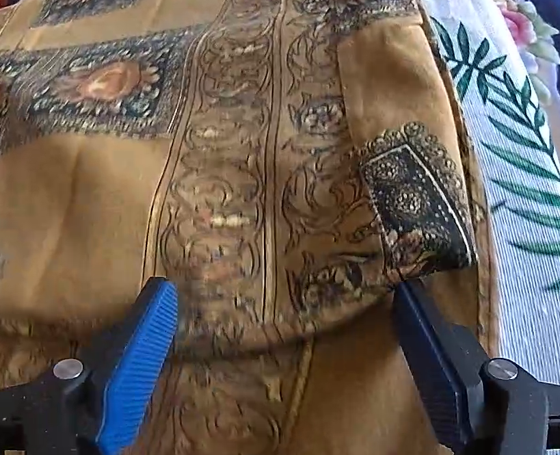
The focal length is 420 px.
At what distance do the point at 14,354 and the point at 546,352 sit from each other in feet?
0.617

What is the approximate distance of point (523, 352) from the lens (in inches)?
4.43

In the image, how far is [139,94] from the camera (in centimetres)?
18.0

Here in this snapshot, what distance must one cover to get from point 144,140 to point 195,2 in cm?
11.4

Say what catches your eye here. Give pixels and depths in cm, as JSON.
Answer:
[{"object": "sleeve", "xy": [419, 191], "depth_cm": 12.0}, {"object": "leaf-print sheet", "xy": [521, 157], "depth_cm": 14.7}]

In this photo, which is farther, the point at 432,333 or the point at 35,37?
the point at 35,37

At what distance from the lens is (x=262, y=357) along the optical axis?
0.412ft

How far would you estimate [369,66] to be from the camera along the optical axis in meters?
0.153

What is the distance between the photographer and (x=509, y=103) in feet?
0.522

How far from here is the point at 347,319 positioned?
0.121 metres

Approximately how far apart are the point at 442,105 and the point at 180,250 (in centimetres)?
10.1

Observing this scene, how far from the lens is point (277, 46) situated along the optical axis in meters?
0.181

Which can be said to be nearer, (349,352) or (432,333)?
(432,333)

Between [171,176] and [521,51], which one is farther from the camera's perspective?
[521,51]

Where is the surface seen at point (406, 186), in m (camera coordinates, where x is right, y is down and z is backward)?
(0.038, -0.012, -0.123)

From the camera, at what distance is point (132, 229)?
14.1cm

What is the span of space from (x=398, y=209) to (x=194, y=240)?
6.5cm

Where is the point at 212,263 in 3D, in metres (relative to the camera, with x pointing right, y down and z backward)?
(-0.021, 0.011, -0.133)
